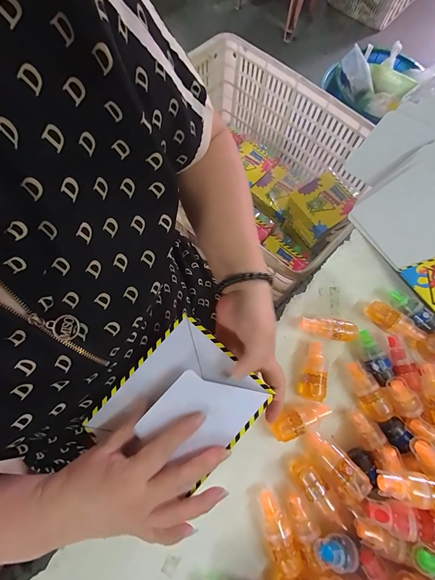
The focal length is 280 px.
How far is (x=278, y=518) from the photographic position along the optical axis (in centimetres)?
32.1

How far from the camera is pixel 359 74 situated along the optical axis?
88.4 cm

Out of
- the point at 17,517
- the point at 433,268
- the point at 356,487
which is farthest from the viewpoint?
the point at 433,268

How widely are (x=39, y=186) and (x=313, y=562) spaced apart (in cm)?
43.9

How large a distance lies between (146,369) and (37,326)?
12.9 cm

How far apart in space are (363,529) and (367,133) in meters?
0.73

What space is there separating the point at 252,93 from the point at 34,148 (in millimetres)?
830

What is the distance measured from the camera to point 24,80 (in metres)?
0.15

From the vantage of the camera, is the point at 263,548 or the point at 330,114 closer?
the point at 263,548

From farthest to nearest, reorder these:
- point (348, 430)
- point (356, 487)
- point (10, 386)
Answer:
point (348, 430) > point (356, 487) > point (10, 386)

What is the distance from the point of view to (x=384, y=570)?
287 mm

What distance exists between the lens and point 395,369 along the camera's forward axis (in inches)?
15.02

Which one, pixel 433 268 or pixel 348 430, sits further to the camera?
pixel 433 268

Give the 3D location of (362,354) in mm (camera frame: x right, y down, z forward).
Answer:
(206, 91, 397)

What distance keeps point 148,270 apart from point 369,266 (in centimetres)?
37.4

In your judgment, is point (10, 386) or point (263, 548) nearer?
point (10, 386)

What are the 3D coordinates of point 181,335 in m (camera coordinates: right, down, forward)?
(-0.040, 0.051, 0.311)

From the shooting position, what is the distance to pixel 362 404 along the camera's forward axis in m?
0.38

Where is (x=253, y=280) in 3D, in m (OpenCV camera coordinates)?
(0.038, -0.010, 0.296)

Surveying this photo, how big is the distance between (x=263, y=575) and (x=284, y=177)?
33.33 inches

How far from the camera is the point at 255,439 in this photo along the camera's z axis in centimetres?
35.4

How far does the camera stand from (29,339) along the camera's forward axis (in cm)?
20.1

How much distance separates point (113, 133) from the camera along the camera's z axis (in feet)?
0.62
